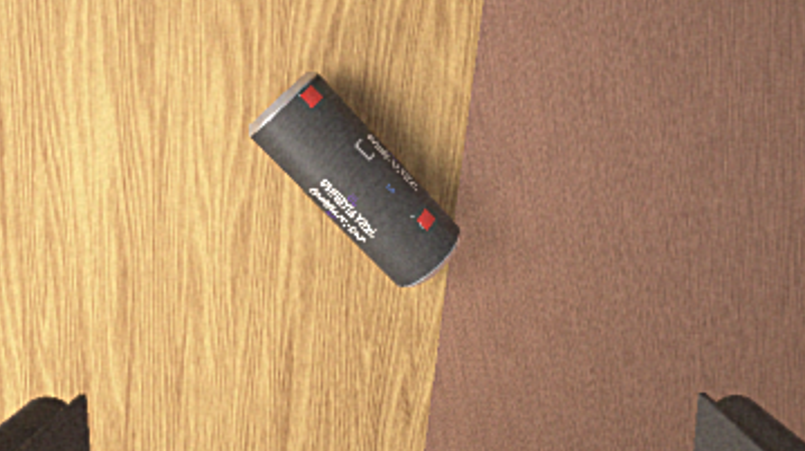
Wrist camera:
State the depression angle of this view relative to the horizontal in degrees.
72
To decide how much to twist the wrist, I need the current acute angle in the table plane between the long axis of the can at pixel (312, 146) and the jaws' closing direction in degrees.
48
